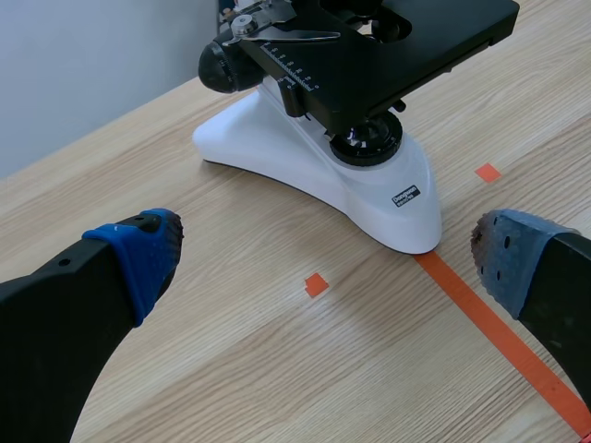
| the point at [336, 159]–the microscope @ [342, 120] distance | 0.12 m. |
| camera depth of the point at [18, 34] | 1.02 m. |
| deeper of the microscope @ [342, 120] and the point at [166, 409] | The point at [166, 409]. |
